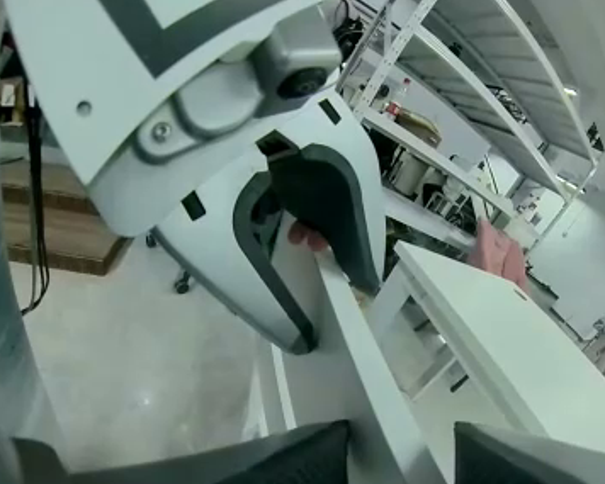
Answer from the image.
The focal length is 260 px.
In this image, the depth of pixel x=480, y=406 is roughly 106.5 centimetres.
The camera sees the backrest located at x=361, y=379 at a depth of 9.8 centimetres.
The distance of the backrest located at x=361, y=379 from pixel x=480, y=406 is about 167.3 centimetres.
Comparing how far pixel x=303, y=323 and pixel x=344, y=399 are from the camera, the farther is pixel x=303, y=323.
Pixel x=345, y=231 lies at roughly 14.7 centimetres from the camera.
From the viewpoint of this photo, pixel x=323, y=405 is 12.2 centimetres away.
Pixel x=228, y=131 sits 10.1 centimetres from the camera.
